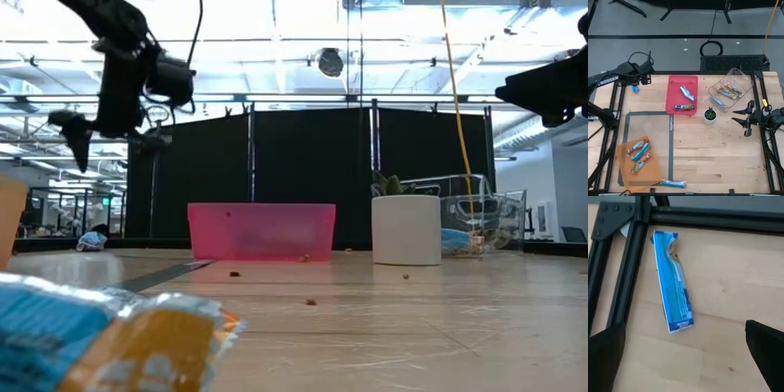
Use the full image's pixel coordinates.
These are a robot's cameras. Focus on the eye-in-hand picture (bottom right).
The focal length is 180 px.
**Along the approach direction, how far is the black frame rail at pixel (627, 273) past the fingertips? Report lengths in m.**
0.143m from the fingertips.

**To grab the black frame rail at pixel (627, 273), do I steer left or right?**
Should be left.

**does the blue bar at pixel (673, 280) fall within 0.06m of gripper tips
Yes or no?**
No

